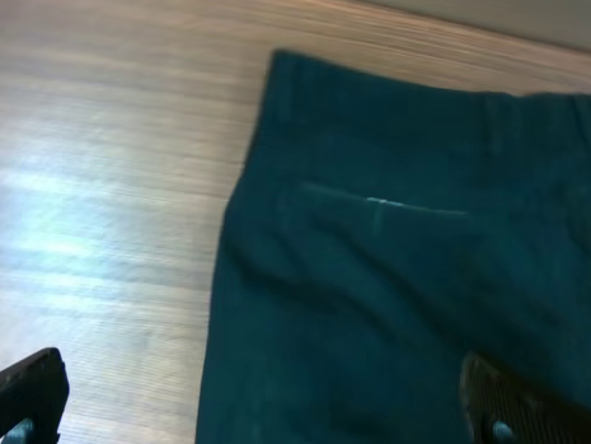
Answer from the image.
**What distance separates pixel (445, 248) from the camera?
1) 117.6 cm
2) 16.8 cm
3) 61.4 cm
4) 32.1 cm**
4) 32.1 cm

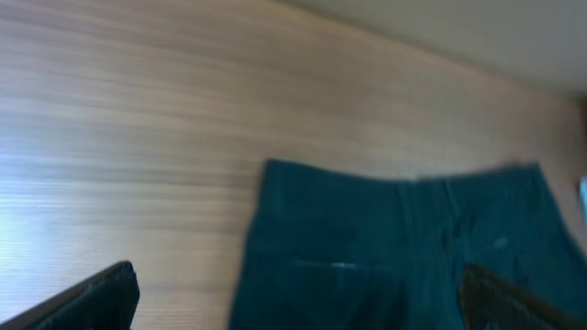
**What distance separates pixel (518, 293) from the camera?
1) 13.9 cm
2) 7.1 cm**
2) 7.1 cm

